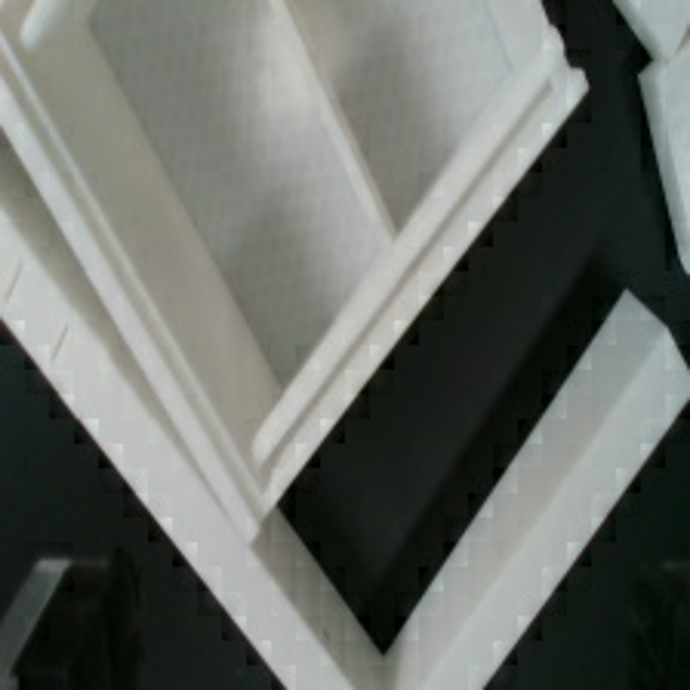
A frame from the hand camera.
depth from camera for the spot at pixel <254, 417>
No need to be exact.
about 18 cm
What is the depth value of the spot at pixel <519, 414>? No need to be exact.
about 22 cm
What's the range from the camera to the spot at pixel <571, 380>? No need to be exact.
about 22 cm
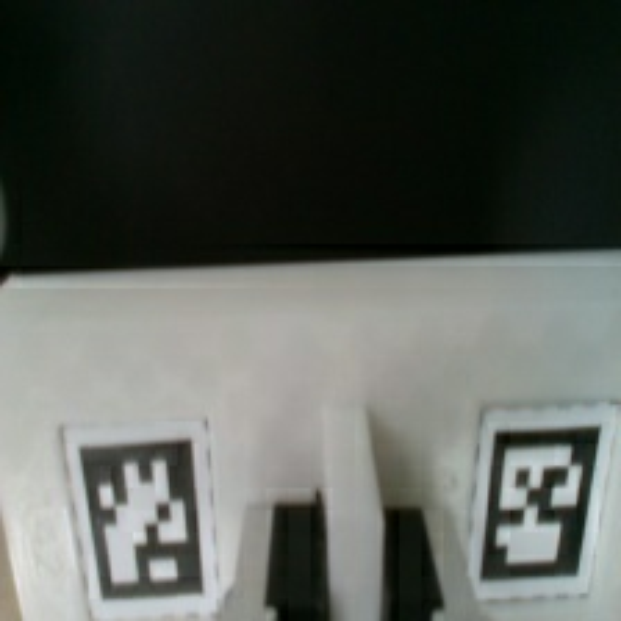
depth from camera for the spot at pixel <156, 214>
No need to be exact.
about 11 cm
What is the depth value of the spot at pixel <408, 178>? No need to be exact.
about 11 cm
What's the range from the camera to the spot at pixel <87, 137>? No need to be exact.
about 11 cm
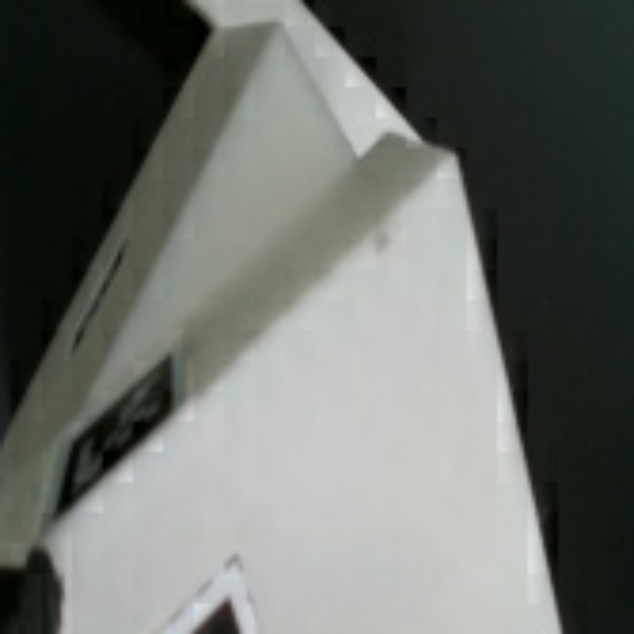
depth from camera for the spot at pixel <430, 191>
No need to be exact.
about 9 cm
What is the depth value of the spot at pixel <377, 81>? No need to be exact.
about 26 cm
What's the range from the camera to the spot at pixel <476, 438>? No need to be exact.
about 10 cm
